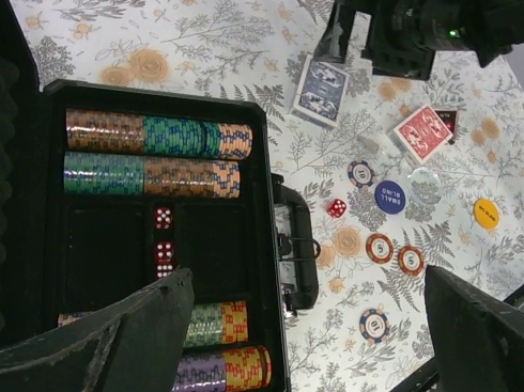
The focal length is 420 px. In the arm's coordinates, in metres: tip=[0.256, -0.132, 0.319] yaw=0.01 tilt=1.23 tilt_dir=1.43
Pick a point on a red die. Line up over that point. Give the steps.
Red die: pixel (338, 206)
Going straight down, the gripper lands at: (198, 331)
Error right in the picture ≈ 0.161 m
Error up in the picture ≈ 0.155 m
Picture right, in the arm's axes = (cos(yaw), sin(yaw)) = (cos(0.01), sin(0.01)) = (1.000, 0.010)
Picture up, in the arm's axes = (-sin(yaw), cos(yaw)) = (-0.010, 1.000)
Move = error right × picture right + error up × picture up = 0.161 × (1.000, 0.010) + 0.155 × (-0.010, 1.000) = (0.159, 0.157) m
New position = tip + move = (0.256, -0.132) + (0.159, 0.157) = (0.415, 0.025) m
Length of the move = √(0.159² + 0.157²) = 0.223 m
Lined up before moving (within 0.02 m)? 0.223 ≥ 0.02, so no
